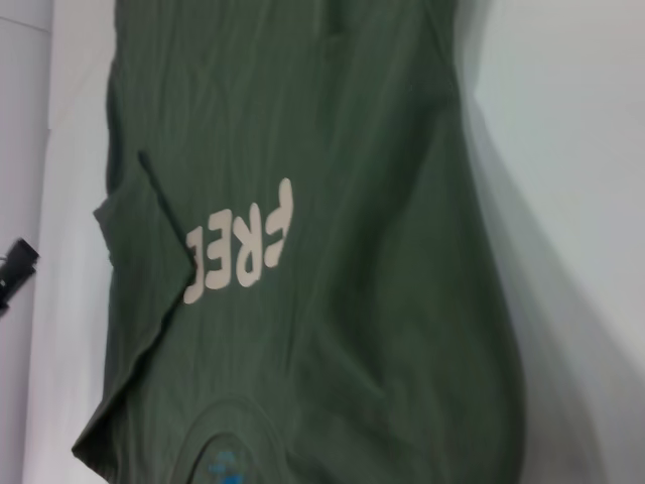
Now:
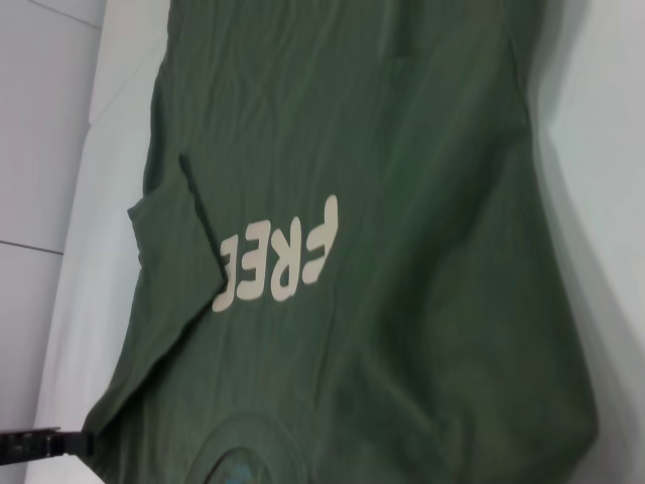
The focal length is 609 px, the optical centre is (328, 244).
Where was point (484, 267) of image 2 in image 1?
[424, 233]
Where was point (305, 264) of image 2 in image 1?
[266, 248]
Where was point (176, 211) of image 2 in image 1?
[140, 208]
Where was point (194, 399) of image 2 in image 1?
[175, 392]
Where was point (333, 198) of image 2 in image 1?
[286, 180]
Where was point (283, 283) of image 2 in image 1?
[248, 269]
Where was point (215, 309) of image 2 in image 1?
[186, 301]
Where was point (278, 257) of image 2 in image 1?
[241, 244]
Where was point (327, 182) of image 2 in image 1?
[279, 164]
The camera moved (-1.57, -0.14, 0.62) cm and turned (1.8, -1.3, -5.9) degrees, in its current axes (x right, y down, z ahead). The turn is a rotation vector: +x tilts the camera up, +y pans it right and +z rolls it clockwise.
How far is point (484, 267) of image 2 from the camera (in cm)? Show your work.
Same point in image 1: (424, 233)
Lens distortion: small
With the camera's turn undone = (424, 233) rotated by (-1.8, 1.3, 5.9) degrees = (438, 263)
Disparity in x = 438 − 484 = -46 px
Pixels from centre = 438 − 328 = 110 px
Depth = (focal length × move right − pixels from centre × move ahead) / disparity = (609 × (-1.57) − 110 × 0.62) / (-46) = (-956.13 − 68.2) / (-46) = -1024.33 / (-46) = 22.3 cm
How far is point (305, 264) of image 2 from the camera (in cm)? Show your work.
Same point in image 1: (266, 248)
Lens distortion: small
With the camera's turn undone = (266, 248) rotated by (-1.8, 1.3, 5.9) degrees = (279, 261)
Disparity in x = 279 − 305 = -26 px
Pixels from centre = 279 − 328 = -49 px
Depth = (focal length × move right − pixels from centre × move ahead) / disparity = (609 × (-1.57) − (-49) × 0.62) / (-26) = (-956.13 − (-30.38)) / (-26) = -925.75 / (-26) = 35.6 cm
